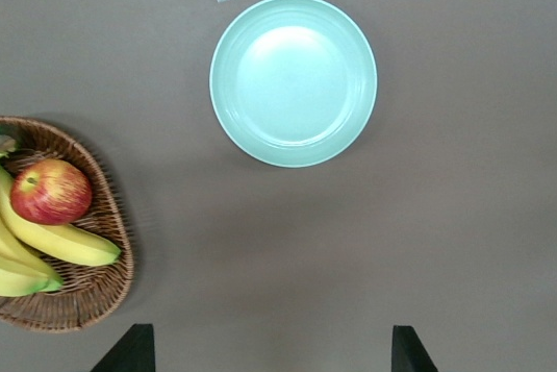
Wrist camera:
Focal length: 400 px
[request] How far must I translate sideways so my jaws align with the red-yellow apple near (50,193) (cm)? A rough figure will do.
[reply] My estimate is 26 centimetres to the left.
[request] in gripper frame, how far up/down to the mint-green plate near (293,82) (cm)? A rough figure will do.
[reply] The gripper should go 15 centimetres up.
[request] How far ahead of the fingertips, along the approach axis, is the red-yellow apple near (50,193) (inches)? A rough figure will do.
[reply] 11 inches more.
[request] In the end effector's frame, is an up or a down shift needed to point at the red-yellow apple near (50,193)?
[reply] Move the gripper up.
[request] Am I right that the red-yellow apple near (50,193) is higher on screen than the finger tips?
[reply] Yes.
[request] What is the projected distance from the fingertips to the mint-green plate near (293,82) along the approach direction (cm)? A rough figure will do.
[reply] I'd say 34 centimetres.
